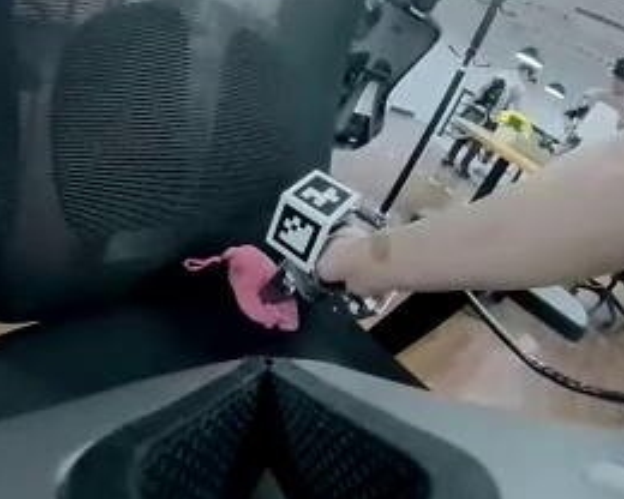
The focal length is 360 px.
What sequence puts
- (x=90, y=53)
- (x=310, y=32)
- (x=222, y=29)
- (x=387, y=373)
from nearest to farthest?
(x=90, y=53), (x=222, y=29), (x=310, y=32), (x=387, y=373)

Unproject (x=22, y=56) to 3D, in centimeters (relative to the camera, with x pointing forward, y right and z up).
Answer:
(19.4, -21.3, 13.9)

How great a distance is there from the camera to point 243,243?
0.449m

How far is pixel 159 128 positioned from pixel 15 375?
27.4 centimetres

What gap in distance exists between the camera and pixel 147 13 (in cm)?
24.6

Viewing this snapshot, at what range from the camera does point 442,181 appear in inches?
121.22

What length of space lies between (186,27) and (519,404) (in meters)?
1.567

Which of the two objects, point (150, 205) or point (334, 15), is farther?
point (334, 15)

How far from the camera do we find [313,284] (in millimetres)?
413

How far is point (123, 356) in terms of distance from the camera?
346 mm

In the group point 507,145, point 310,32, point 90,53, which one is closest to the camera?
point 90,53

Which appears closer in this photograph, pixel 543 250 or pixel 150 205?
pixel 543 250

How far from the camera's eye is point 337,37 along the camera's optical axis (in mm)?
403

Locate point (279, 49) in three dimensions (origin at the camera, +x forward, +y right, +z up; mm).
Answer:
(353, -31, 216)

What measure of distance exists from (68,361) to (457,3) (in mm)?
4724

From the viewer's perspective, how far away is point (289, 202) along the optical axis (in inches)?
15.20

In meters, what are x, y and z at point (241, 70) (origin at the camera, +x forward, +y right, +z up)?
(0.332, -0.069, 0.180)

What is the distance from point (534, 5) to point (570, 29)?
0.523 m

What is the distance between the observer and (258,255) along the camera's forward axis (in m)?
0.462

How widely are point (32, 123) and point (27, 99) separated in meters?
0.019

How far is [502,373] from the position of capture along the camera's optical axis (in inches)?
54.47

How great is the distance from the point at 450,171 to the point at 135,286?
3391 millimetres

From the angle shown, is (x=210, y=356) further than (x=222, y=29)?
Yes
